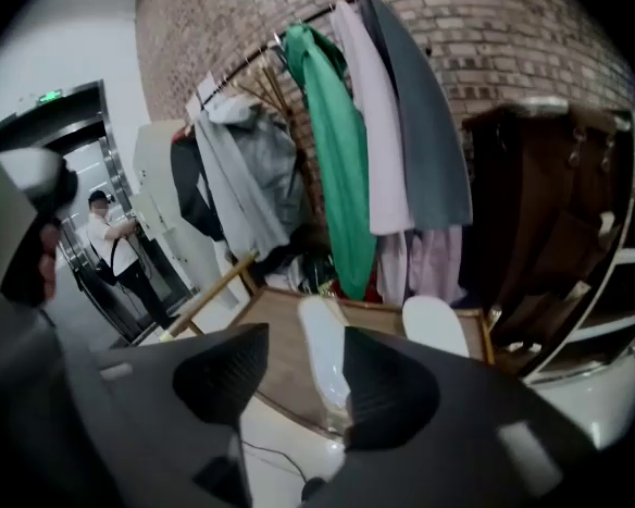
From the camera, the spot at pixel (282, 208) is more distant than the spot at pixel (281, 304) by 281 mm.
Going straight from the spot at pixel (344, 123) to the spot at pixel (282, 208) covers 550 mm.
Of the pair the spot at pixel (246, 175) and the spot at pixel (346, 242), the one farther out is the spot at pixel (246, 175).
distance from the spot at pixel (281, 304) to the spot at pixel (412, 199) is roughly 437 mm
